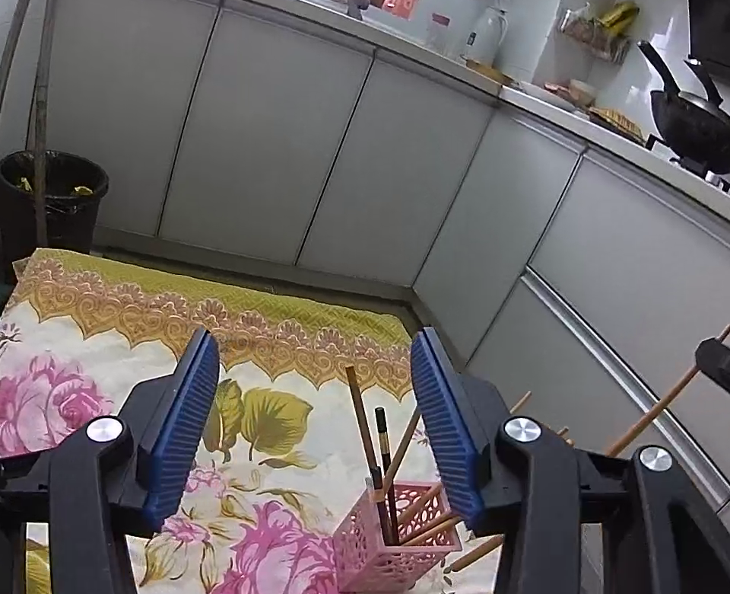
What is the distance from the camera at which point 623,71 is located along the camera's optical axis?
1394mm

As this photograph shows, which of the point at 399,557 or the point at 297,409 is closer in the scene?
the point at 399,557

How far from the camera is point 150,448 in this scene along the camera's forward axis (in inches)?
3.07

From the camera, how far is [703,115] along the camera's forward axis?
2.664 ft

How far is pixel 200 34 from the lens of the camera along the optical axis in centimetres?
89.7

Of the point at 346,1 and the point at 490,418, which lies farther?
the point at 346,1

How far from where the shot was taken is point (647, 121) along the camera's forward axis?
1.32 m

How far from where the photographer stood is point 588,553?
0.78 metres

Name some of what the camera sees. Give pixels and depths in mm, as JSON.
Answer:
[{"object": "pink basket", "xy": [400, 556], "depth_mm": 351}]

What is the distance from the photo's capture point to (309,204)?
125.2 cm

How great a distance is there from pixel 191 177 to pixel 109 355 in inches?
28.64

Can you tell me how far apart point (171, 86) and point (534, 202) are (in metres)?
0.92

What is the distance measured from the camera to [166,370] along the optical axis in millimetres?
514

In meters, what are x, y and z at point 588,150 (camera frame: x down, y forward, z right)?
(-0.312, 0.945, 0.516)

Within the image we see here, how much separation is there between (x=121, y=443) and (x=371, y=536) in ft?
1.10

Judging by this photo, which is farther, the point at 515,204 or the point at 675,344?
the point at 515,204

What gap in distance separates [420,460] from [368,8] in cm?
151.5

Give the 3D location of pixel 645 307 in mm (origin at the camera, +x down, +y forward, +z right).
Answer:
(39, 791, 541)
